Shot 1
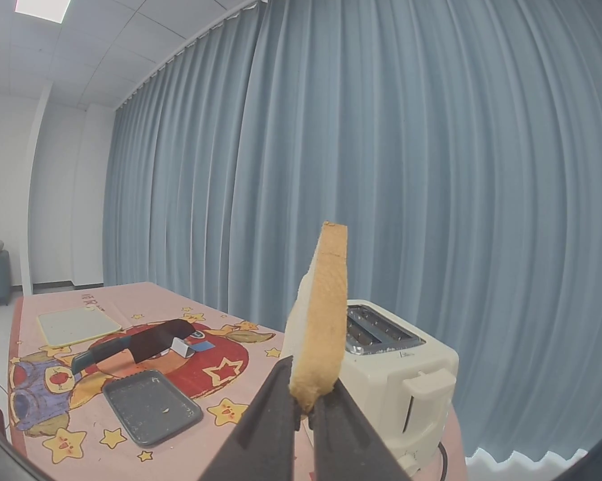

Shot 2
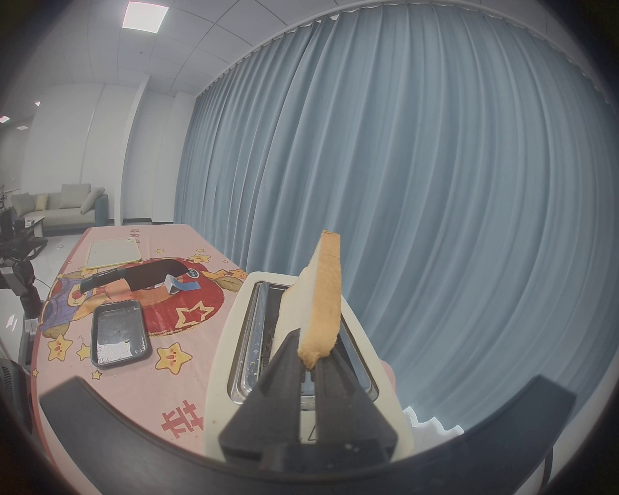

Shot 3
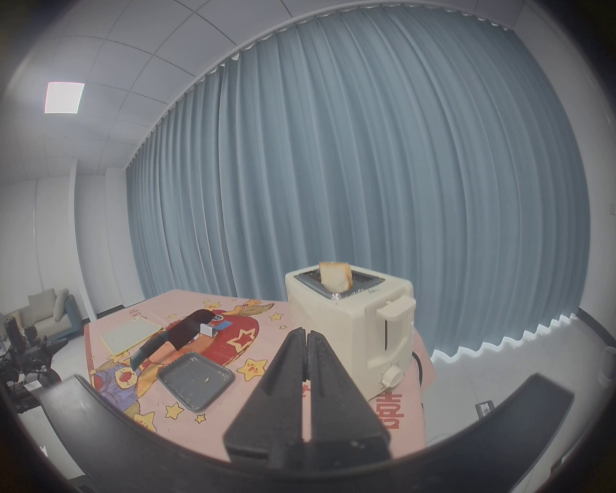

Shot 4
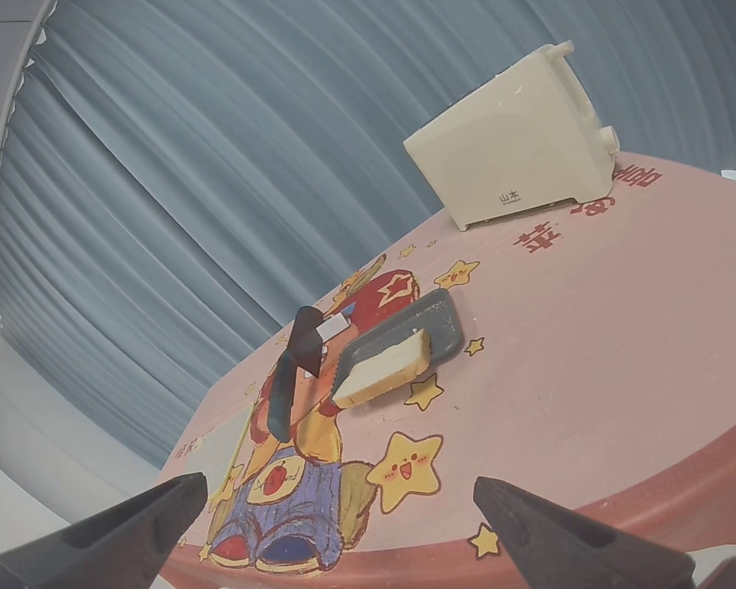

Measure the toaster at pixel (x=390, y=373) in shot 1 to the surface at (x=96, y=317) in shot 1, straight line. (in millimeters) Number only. 752
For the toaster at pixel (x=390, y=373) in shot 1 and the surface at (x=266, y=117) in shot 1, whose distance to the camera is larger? surface at (x=266, y=117) in shot 1
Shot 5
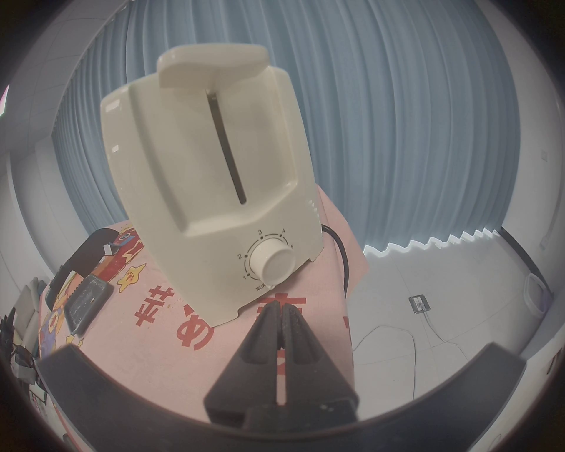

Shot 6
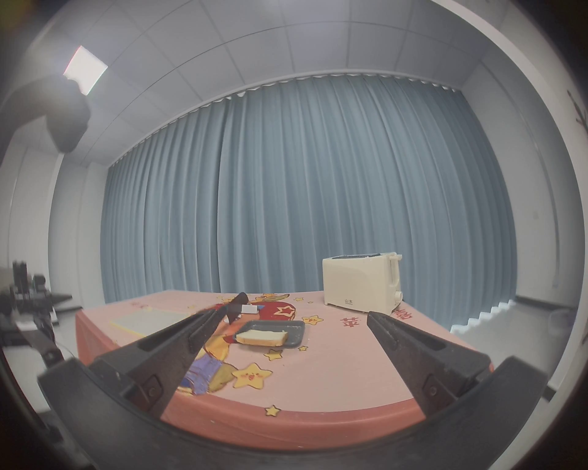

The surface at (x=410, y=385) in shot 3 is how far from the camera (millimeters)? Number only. 180
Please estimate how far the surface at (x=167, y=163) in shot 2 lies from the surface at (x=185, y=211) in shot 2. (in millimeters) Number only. 1358
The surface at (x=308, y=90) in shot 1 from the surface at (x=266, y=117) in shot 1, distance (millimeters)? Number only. 315
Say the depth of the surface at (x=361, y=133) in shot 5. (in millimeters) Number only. 679
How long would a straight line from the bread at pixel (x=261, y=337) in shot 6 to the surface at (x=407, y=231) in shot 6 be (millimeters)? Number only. 1307
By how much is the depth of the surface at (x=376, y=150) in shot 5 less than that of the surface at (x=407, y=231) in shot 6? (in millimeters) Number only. 399
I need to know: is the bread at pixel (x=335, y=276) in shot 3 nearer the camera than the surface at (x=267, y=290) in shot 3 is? yes
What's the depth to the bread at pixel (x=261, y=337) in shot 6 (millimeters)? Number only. 269
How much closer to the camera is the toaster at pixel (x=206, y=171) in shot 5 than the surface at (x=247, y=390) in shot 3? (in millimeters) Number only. 147
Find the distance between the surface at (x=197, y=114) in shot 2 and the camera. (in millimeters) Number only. 2195
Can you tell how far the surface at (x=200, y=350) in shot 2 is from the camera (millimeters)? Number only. 223
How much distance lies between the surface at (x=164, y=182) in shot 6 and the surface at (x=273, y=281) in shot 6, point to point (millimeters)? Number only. 1690
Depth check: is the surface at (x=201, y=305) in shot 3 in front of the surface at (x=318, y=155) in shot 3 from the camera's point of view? yes
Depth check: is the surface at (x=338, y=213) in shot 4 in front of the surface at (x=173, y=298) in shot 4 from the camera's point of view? yes
